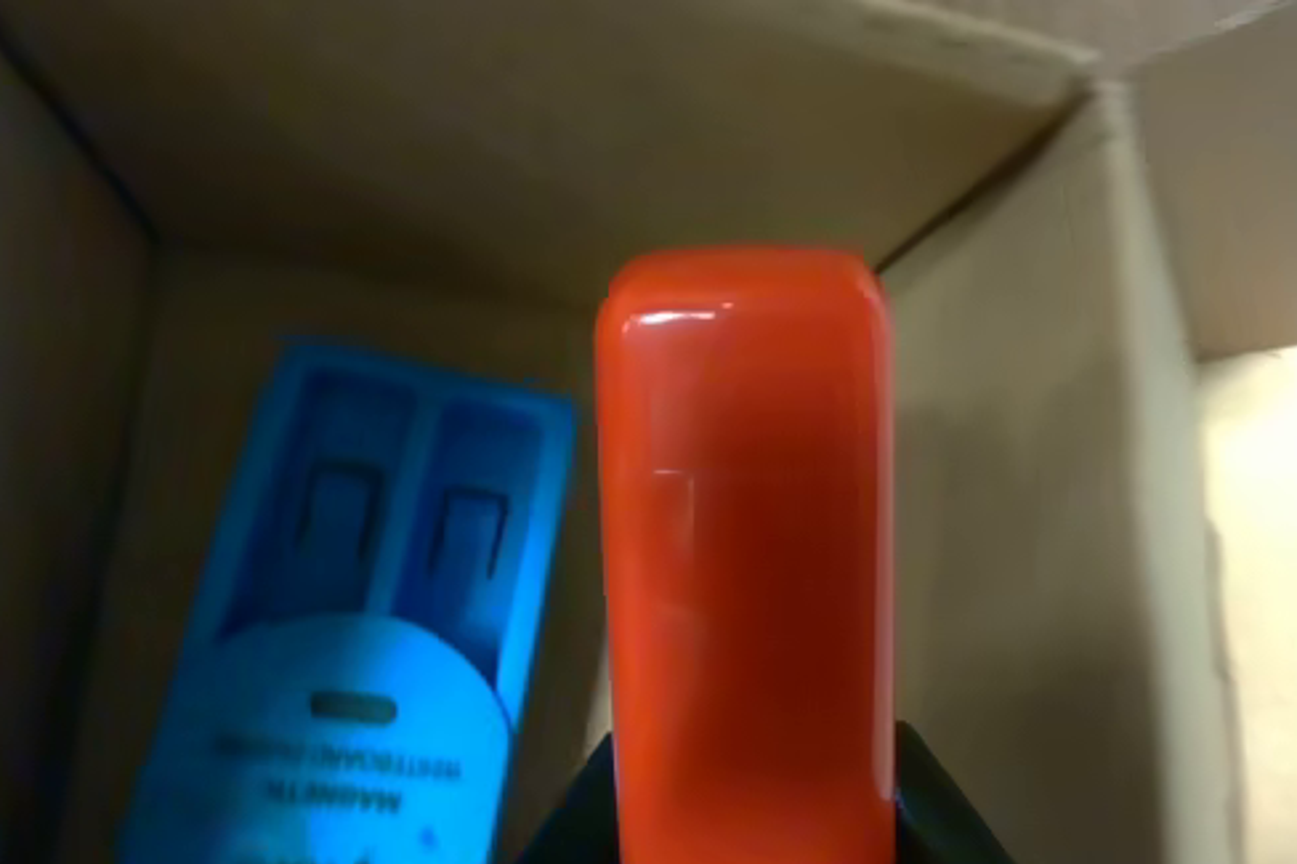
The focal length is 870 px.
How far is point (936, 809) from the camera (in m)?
0.074
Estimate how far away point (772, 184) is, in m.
0.133
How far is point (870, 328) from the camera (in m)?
0.065
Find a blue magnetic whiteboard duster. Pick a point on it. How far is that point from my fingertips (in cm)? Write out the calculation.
Where the fingertips would meet: at (769, 791), depth ≈ 9.5 cm
Blue magnetic whiteboard duster: at (314, 812), depth ≈ 12.8 cm
Ahead = object depth - fingertip depth = 12.8 - 9.5 = 3.3 cm
Right of the fingertips ≈ -6.8 cm
Down from the fingertips ≈ 1.6 cm
Total distance = sqrt(ahead^2 + right^2 + down^2) = sqrt(3.3^2 + (-6.8)^2 + 1.6^2) = 7.7 cm
